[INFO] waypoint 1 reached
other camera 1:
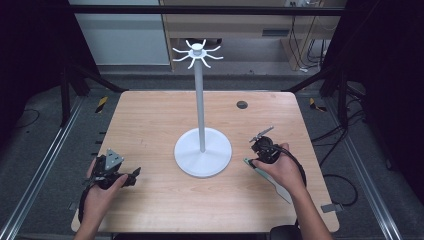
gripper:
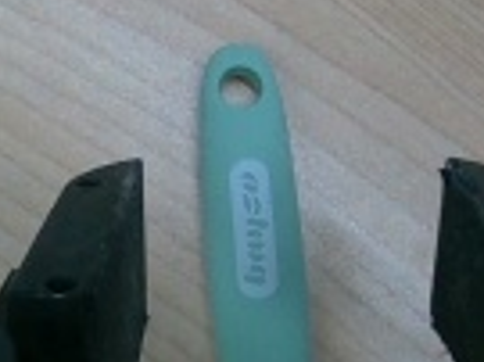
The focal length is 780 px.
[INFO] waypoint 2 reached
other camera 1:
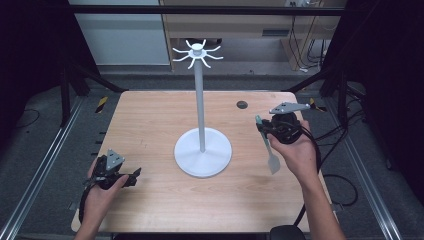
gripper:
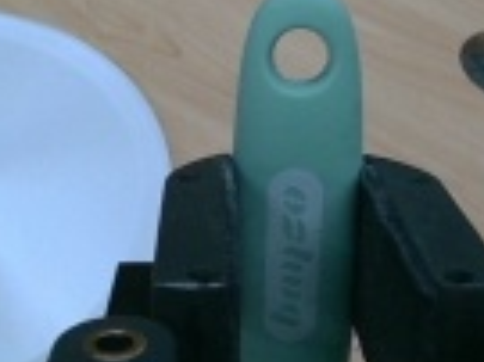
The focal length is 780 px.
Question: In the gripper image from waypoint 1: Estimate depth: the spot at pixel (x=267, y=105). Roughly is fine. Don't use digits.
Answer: Fourteen centimetres.

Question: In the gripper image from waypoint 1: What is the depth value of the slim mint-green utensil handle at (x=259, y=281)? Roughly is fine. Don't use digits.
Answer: Fourteen centimetres.

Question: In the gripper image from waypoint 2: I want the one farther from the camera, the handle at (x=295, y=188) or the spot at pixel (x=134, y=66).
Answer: The spot at pixel (x=134, y=66).

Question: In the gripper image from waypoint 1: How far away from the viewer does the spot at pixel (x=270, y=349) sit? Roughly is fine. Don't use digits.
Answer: Fourteen centimetres.

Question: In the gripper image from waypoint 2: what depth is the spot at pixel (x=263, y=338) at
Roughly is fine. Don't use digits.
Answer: Eleven centimetres.

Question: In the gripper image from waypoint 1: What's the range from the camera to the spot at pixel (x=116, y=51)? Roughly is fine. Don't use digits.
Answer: Fifteen centimetres.

